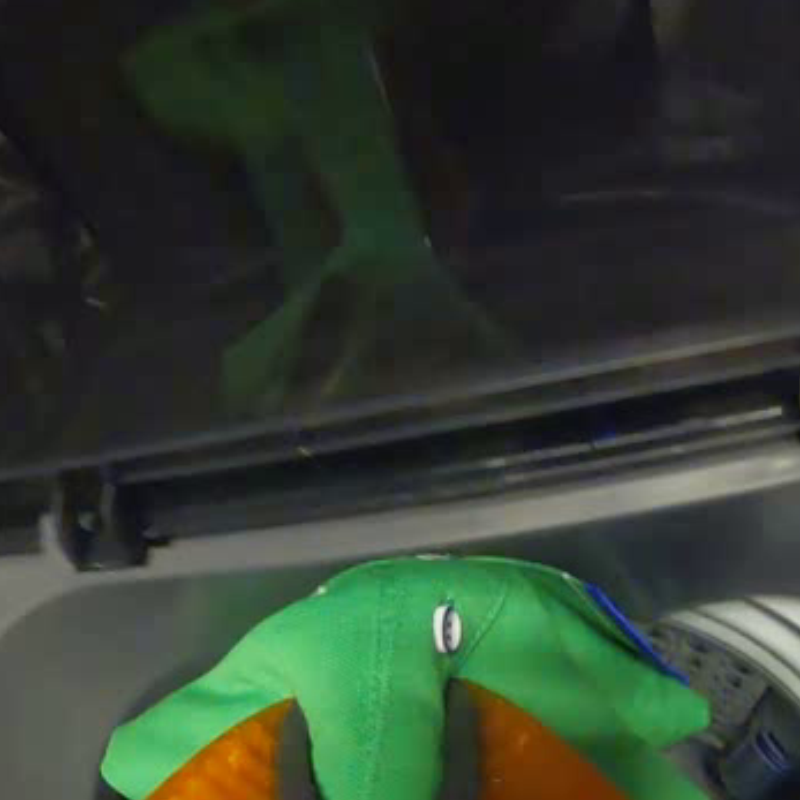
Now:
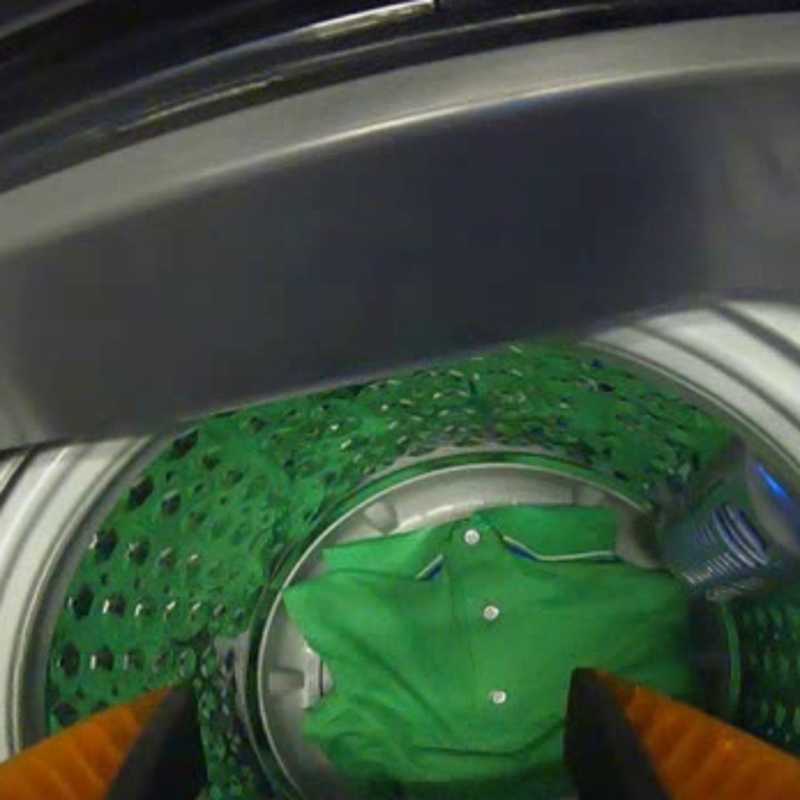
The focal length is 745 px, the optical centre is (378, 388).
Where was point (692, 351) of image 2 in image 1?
[736, 633]
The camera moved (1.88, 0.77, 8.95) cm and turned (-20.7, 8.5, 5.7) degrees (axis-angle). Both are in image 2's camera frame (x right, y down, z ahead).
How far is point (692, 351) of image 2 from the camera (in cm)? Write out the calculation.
Same point in image 1: (736, 633)
Lens distortion: too large to triangulate
Estimated depth ≈ 15.1 cm
